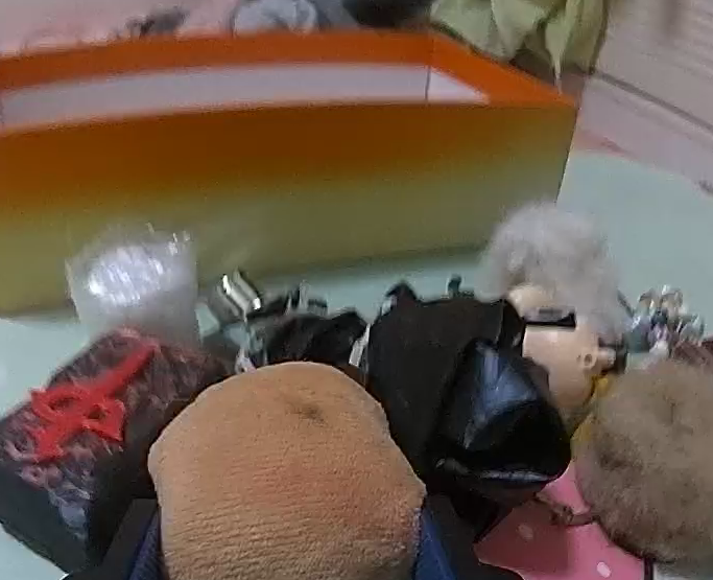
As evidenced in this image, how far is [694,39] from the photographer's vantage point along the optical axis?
824 mm

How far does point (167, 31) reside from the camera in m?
0.989

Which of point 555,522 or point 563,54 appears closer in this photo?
point 555,522

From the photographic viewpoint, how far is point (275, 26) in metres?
0.884

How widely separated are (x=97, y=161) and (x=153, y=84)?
0.127 m

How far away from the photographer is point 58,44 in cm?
103.0

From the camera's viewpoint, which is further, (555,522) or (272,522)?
(555,522)

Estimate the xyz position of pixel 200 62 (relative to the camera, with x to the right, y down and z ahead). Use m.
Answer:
(-0.073, -0.112, 0.294)

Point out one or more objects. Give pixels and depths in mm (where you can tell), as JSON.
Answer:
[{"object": "orange-to-yellow open box", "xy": [260, 171], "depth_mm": 204}, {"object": "beige fur pompom", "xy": [671, 476], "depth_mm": 129}, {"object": "clear plastic packet", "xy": [134, 277]}, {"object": "tan plush ball", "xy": [285, 505], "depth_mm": 102}]

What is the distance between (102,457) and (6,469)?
21mm

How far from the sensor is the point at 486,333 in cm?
14.3

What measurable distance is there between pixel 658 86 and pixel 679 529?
0.965 m

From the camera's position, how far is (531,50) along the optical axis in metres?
1.047

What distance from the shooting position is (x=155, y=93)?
29.1 cm

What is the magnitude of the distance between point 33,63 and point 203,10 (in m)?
0.727

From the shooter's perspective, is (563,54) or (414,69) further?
(563,54)

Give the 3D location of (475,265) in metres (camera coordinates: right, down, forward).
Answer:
(0.047, -0.010, 0.252)

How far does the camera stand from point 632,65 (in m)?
0.948
